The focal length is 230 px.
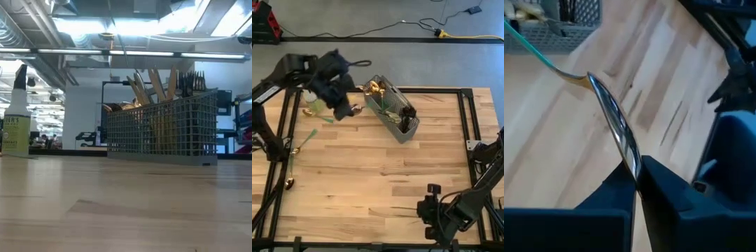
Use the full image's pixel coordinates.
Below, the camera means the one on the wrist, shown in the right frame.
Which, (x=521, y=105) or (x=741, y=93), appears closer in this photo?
(x=521, y=105)

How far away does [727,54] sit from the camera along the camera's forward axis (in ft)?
1.503

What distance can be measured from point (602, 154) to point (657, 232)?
41.5 centimetres

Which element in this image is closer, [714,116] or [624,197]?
[624,197]

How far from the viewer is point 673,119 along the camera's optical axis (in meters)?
0.592

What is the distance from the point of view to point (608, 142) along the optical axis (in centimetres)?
48.9

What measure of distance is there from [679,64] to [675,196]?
0.586m

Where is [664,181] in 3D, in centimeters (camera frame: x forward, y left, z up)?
(7.7, -1.1, -1.9)

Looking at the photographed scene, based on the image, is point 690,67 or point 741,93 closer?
point 741,93

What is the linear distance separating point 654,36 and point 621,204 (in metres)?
0.565

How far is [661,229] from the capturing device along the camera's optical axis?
0.069 metres

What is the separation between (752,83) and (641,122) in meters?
0.238

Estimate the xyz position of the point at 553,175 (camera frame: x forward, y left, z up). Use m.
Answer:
(0.423, 0.145, -0.094)

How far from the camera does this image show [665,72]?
0.583 meters

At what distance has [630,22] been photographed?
20.91 inches

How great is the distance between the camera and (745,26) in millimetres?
722

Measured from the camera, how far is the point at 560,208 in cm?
42.7
